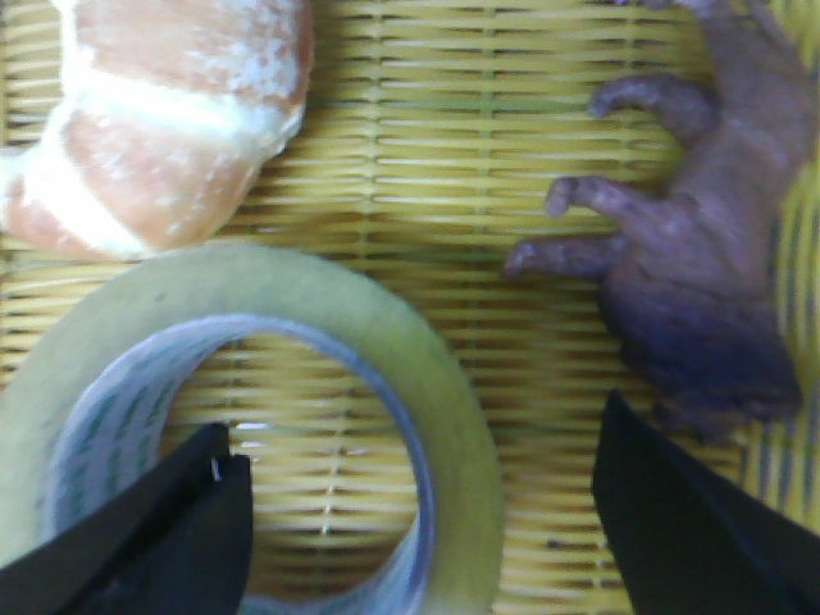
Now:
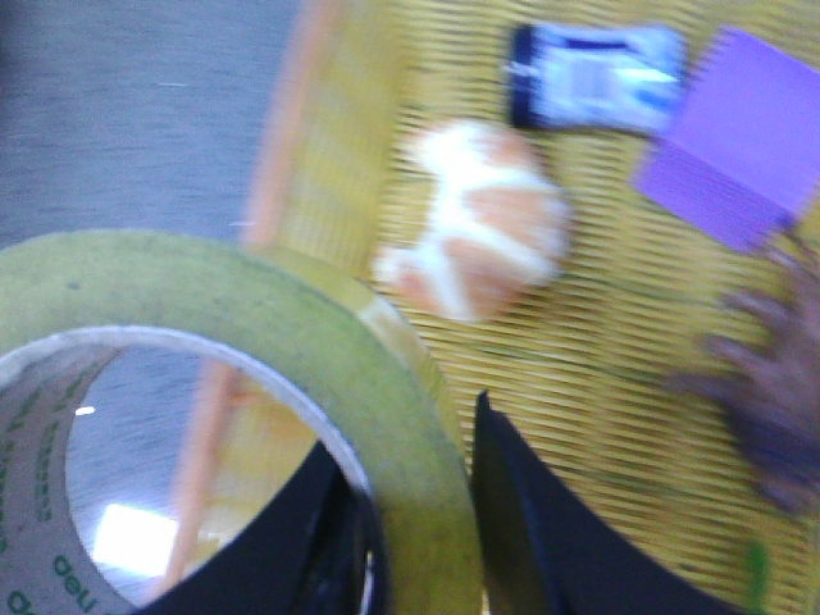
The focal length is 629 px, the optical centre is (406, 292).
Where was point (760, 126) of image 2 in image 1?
out of view
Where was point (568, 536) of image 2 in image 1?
on the gripper
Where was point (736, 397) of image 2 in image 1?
[619, 271]
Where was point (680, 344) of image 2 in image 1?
[532, 188]
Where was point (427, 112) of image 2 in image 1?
out of view
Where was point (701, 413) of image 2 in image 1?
[572, 298]
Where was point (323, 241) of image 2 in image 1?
out of view
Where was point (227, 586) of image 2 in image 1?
on the gripper
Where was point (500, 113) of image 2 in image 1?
out of view
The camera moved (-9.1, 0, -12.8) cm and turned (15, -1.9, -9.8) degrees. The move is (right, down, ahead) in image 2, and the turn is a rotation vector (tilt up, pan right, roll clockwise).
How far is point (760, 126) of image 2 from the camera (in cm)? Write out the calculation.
In image 1: out of view, so can't triangulate
Depth by eye ≈ 26.2 cm
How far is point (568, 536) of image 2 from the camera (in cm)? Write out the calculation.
In image 1: it moves with the camera, so can't triangulate
Depth by eye ≈ 7.5 cm
